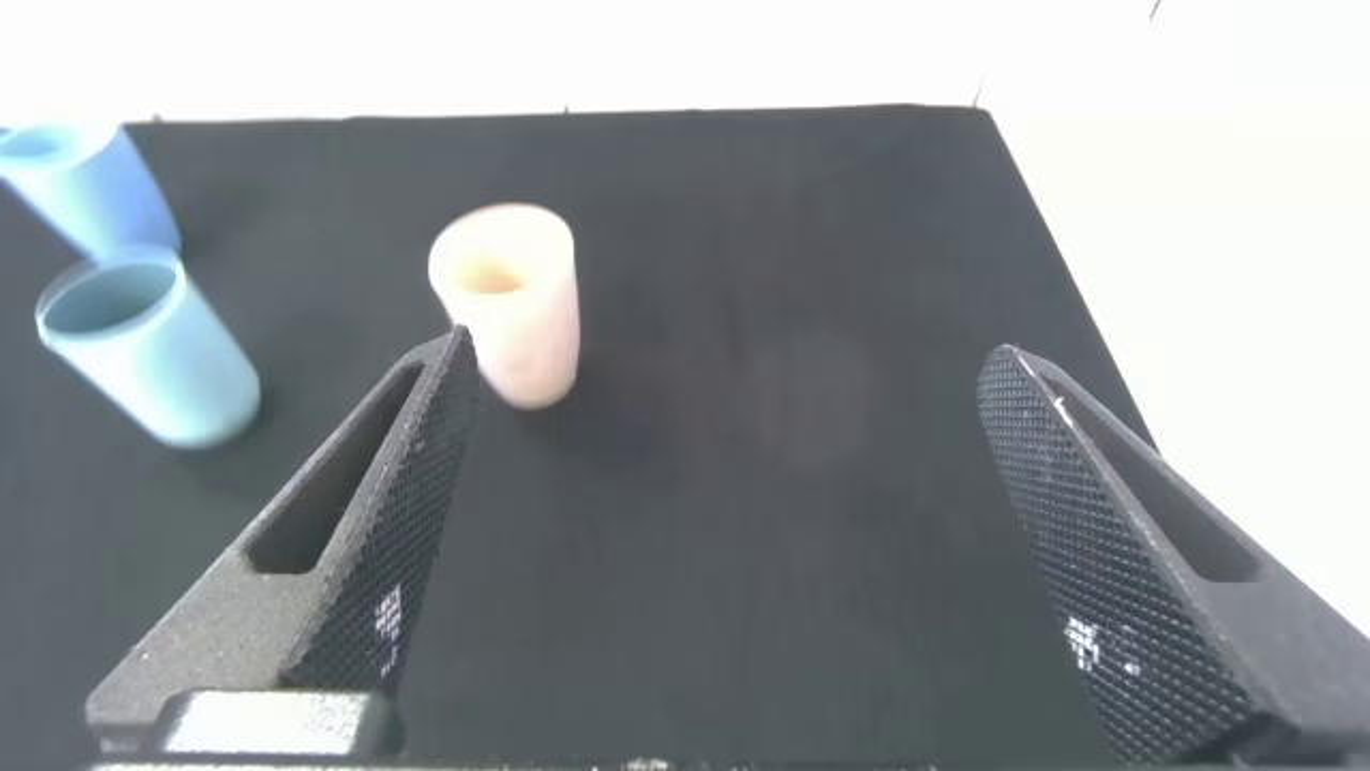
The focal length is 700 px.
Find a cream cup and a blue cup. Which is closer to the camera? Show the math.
Cream cup: at (510, 300), depth: about 36.5 cm
Blue cup: at (90, 183), depth: about 47.7 cm
Depths: 36.5 < 47.7
Answer: cream cup
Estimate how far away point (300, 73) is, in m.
0.662
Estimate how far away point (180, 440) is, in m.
0.420
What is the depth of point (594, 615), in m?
0.352
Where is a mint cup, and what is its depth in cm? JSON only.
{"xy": [146, 341], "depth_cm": 36.5}
